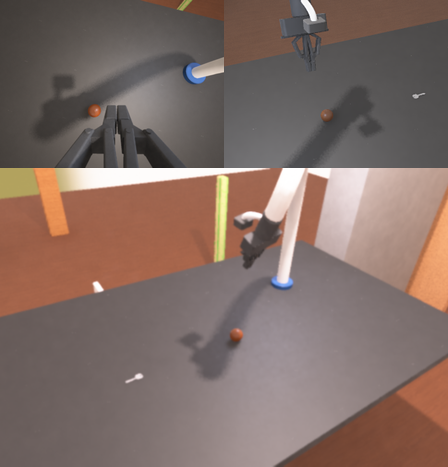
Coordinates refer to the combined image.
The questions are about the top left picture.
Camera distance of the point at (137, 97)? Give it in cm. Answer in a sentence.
The camera sees the point at (137, 97) at a depth of 39.3 cm.
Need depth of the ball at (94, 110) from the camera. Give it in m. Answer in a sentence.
The camera sees the ball at (94, 110) at a depth of 0.323 m.
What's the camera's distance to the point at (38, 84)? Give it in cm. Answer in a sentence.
In this image, the depth of the point at (38, 84) is roughly 35.8 cm.
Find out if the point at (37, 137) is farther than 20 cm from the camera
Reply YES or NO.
YES.
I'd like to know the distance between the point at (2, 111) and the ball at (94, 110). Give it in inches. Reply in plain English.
Straight-line distance, the point at (2, 111) to the ball at (94, 110): 11.6 in.
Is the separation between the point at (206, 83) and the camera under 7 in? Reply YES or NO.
NO.
